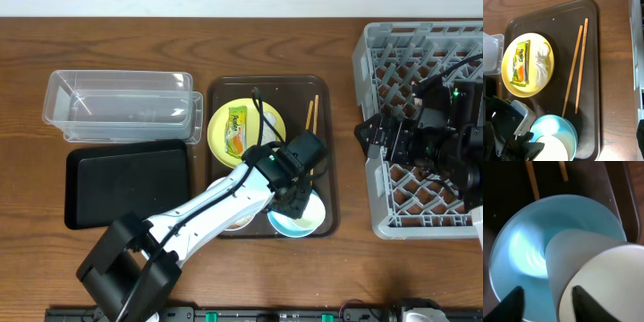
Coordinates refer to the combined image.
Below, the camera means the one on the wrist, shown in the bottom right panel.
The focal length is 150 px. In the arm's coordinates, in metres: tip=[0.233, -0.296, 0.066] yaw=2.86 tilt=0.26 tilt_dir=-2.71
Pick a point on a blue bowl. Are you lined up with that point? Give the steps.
Blue bowl: pixel (519, 250)
Spot straight below the gripper: (534, 257)
Error right in the image ≈ -0.015 m
Error up in the image ≈ 0.009 m
Image right, in the arm's axes = (cos(yaw), sin(yaw)) = (cos(2.86), sin(2.86)) = (-0.961, 0.278)
Image up, in the arm's axes = (-sin(yaw), cos(yaw)) = (-0.278, -0.961)
Move = error right × image right + error up × image up = -0.015 × (-0.961, 0.278) + 0.009 × (-0.278, -0.961) = (0.012, -0.013) m
New position = tip + move = (0.233, -0.296) + (0.012, -0.013) = (0.245, -0.309) m
Length of the move = √(0.012² + (-0.013)²) = 0.018 m
Lined up (within 0.02 m)? 0.018 < 0.02, so yes
